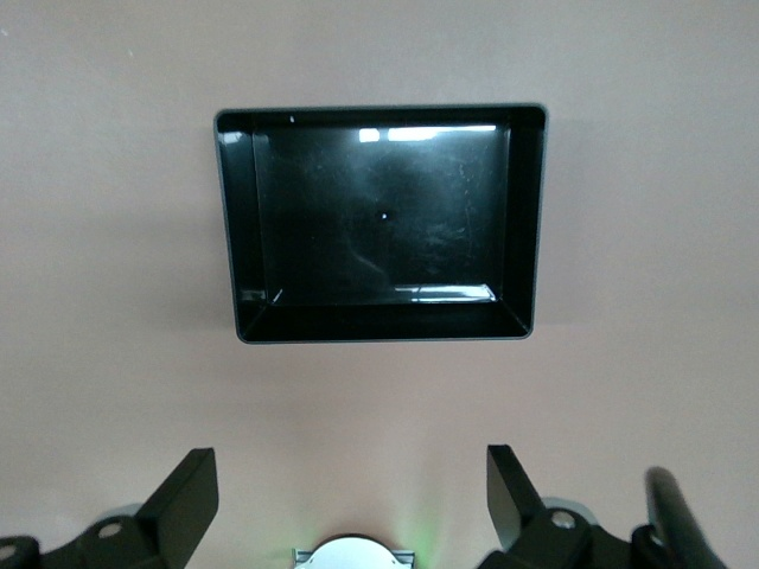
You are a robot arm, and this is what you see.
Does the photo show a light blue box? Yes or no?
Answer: no
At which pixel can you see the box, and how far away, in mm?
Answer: (384,324), 545 millimeters
